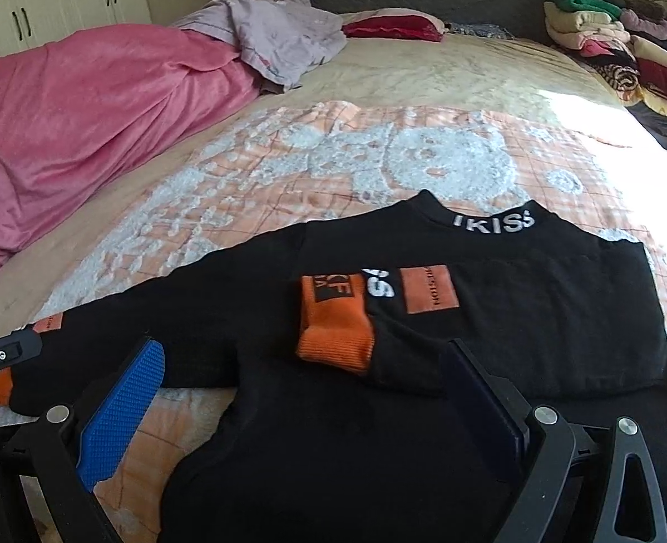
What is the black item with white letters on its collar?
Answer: It is a long-sleeved black top.
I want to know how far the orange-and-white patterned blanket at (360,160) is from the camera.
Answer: 457 mm
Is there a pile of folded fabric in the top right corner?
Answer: Yes, a stack of folded fabrics in various colors is in the top right corner.
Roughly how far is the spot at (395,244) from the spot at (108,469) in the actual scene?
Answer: 286 mm
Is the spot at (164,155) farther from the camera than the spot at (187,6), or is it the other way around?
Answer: the spot at (187,6)
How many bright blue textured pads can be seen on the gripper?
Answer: One bright blue textured pad can be seen.
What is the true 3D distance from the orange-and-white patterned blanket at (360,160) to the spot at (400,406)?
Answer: 345 mm
